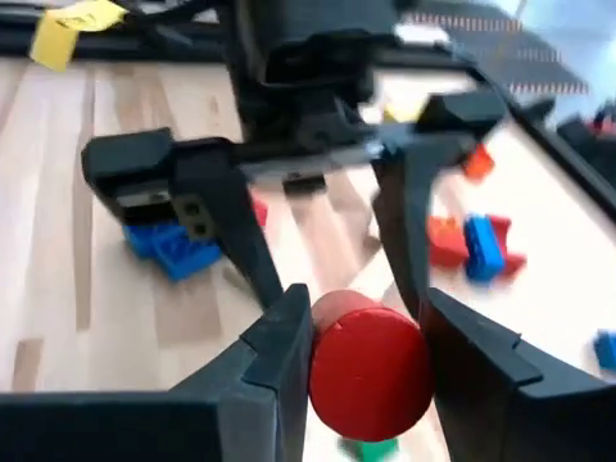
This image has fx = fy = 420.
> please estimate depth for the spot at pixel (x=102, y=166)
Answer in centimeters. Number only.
15.6
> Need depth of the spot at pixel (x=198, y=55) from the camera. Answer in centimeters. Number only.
57.2
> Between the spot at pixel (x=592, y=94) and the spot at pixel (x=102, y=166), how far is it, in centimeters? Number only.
391.7
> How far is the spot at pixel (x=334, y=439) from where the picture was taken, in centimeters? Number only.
28.1
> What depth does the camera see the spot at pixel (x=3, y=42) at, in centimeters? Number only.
50.1
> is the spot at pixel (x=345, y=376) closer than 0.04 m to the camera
no
